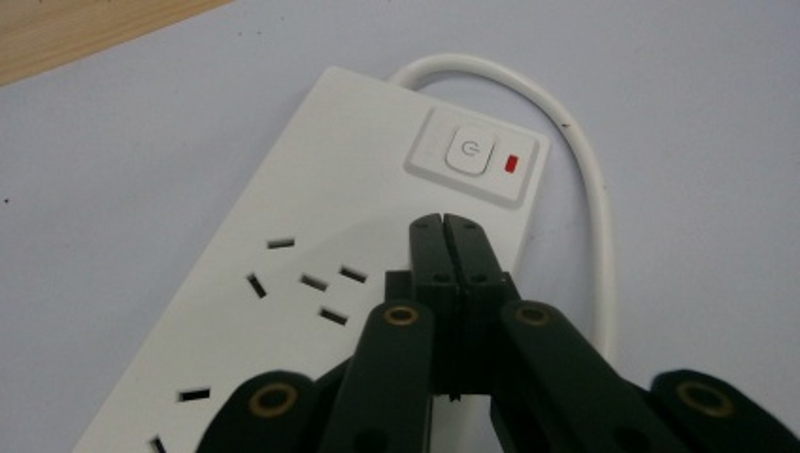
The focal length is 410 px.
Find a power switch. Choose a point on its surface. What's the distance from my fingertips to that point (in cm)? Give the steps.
Where the fingertips would meet: pixel (435, 253), depth ≈ 11.4 cm
Power switch: pixel (474, 142), depth ≈ 13.3 cm
Forward = object depth − fingertip depth = 13.3 − 11.4 = 1.9 cm
Right of the fingertips ≈ 1.4 cm
Down from the fingertips ≈ -3.5 cm
Straight-line distance = √(forward² + right² + down²) = √(1.9² + 1.4² + (-3.5)²) = 4.2 cm
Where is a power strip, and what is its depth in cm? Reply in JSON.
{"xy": [383, 155], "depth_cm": 13.2}
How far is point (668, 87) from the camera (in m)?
0.181
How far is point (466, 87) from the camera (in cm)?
17.7
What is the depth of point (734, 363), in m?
0.131
